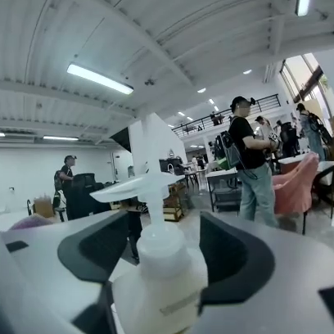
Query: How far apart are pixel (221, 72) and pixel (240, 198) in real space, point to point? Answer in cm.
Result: 269.6
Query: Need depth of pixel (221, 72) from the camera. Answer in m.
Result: 2.150
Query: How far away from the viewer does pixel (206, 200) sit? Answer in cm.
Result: 267.1
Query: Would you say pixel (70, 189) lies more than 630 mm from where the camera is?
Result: yes
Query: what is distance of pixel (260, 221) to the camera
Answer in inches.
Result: 62.9
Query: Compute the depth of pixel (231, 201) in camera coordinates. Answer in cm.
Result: 235.2
